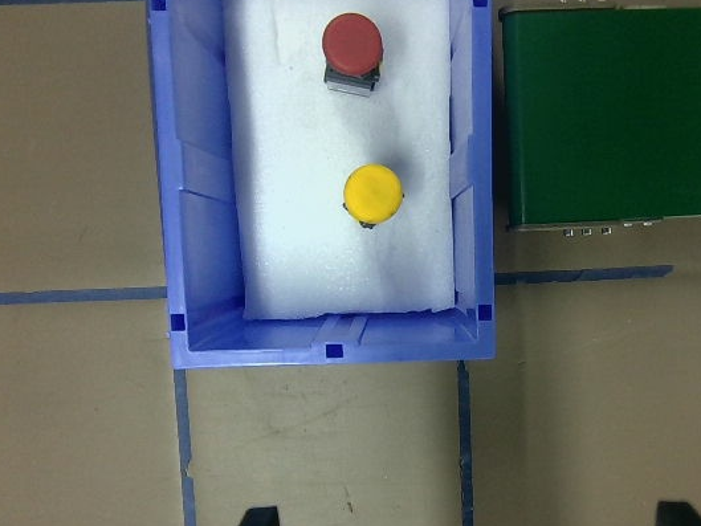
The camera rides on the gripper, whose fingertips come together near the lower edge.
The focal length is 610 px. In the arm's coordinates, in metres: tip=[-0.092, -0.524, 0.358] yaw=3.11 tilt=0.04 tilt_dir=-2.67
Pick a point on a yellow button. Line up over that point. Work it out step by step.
Yellow button: pixel (373, 188)
Going straight down, the gripper lands at: (422, 364)
Offset right in the image ≈ -0.031 m
Offset up in the image ≈ 0.111 m
Image right, in the arm's axes = (cos(yaw), sin(yaw)) = (cos(3.11), sin(3.11)) = (-1.000, 0.032)
Image up, in the arm's axes = (-sin(yaw), cos(yaw)) = (-0.032, -1.000)
Move = offset right × image right + offset up × image up = -0.031 × (-1.000, 0.032) + 0.111 × (-0.032, -1.000) = (0.027, -0.112) m
Goal = tip + move = (-0.092, -0.524) + (0.027, -0.112) = (-0.065, -0.636) m
Distance to move = √(0.027² + (-0.112)²) = 0.115 m
Lined up already (within 0.02 m)? 0.115 ≥ 0.02, so no
